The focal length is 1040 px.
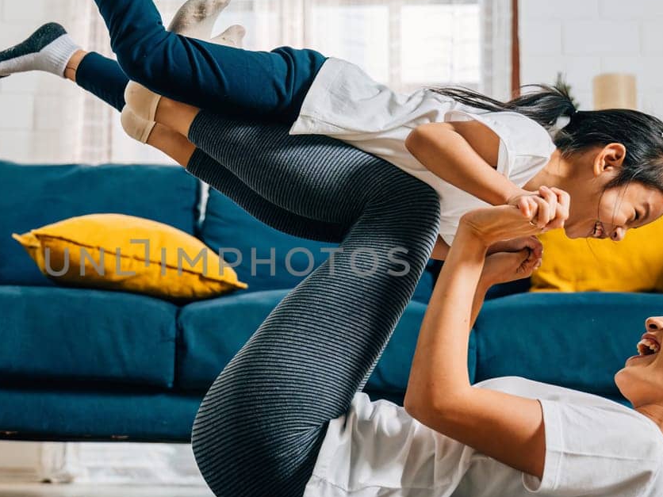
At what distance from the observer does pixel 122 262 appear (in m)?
2.49

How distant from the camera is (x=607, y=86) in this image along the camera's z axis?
3644 millimetres

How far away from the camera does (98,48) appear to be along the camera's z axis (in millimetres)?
4040

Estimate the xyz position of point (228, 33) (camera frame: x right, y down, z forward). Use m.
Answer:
(-0.21, -0.43, 2.05)

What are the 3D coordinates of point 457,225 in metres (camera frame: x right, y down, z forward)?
(0.19, -0.03, 1.59)

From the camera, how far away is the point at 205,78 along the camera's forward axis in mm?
1589

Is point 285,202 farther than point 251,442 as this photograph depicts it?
Yes

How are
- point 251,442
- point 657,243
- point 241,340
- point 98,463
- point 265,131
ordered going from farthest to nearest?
point 98,463, point 657,243, point 241,340, point 265,131, point 251,442

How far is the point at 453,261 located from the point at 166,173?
6.16 ft

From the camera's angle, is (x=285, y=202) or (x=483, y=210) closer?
(x=483, y=210)

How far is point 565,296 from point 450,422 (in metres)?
1.29

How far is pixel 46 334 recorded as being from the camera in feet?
7.41

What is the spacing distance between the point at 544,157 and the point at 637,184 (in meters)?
0.17

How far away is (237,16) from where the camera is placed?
13.6 feet

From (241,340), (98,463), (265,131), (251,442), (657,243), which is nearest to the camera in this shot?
(251,442)

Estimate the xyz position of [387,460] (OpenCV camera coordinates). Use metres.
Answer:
(0.07, 0.28, 1.39)

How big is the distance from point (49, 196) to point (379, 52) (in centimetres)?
162

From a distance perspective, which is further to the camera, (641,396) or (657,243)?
(657,243)

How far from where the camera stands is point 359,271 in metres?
1.45

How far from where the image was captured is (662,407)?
1.45 meters

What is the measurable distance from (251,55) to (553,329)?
113cm

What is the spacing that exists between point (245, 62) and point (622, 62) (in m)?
2.94

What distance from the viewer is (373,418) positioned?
142 cm
